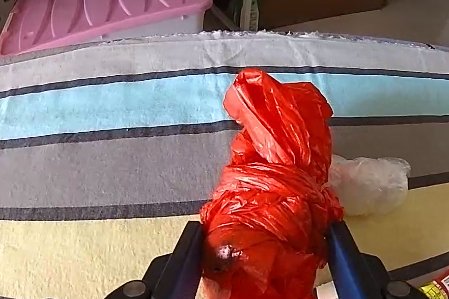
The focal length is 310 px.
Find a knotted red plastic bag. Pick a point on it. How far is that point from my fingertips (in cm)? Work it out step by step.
Where the fingertips would meet: pixel (267, 228), depth ≈ 13.1 cm
Knotted red plastic bag: pixel (270, 212), depth ≈ 10.4 cm
Forward = object depth - fingertip depth = 10.4 - 13.1 = -2.7 cm
Right of the fingertips ≈ 0.1 cm
Down from the fingertips ≈ -1.3 cm
Straight-line distance = √(forward² + right² + down²) = √((-2.7)² + 0.1² + (-1.3)²) = 3.0 cm
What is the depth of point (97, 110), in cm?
18.0
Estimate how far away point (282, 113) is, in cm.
12.3
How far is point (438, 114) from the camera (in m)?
0.221
